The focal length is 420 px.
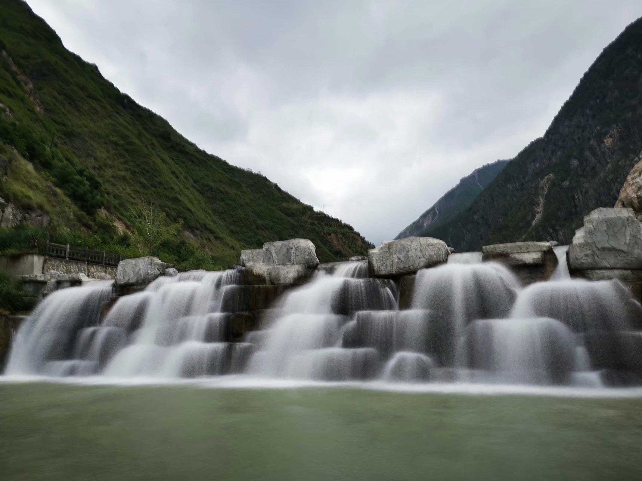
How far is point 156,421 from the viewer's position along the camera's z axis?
5491mm

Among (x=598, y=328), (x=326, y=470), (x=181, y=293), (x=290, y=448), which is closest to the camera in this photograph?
(x=326, y=470)

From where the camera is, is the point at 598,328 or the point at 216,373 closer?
the point at 598,328

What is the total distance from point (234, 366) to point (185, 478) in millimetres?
6617

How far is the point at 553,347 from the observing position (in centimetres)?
756

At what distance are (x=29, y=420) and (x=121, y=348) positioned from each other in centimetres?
593

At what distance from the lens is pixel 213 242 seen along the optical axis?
54.3 m

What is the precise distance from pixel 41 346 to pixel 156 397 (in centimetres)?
711

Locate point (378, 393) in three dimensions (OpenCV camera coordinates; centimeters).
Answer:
(98, 261, 718)

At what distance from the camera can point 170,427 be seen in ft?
16.8

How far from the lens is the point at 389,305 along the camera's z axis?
33.4 feet

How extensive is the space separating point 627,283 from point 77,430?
9.68m

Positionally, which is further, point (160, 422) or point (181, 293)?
point (181, 293)

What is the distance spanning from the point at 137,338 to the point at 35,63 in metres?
57.8

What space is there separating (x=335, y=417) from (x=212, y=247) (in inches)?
1945

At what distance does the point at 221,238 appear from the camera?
2245 inches

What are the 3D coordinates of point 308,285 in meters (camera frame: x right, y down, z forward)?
(-0.34, 1.21, 11.35)

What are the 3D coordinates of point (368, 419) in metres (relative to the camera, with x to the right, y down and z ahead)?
(0.60, 2.27, 5.35)

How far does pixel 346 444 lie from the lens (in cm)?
430

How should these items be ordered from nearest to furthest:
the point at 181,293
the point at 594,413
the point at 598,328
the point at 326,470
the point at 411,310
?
1. the point at 326,470
2. the point at 594,413
3. the point at 598,328
4. the point at 411,310
5. the point at 181,293

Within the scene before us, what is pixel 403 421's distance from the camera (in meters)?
5.20

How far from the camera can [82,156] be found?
1856 inches

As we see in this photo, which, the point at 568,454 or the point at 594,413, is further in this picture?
the point at 594,413
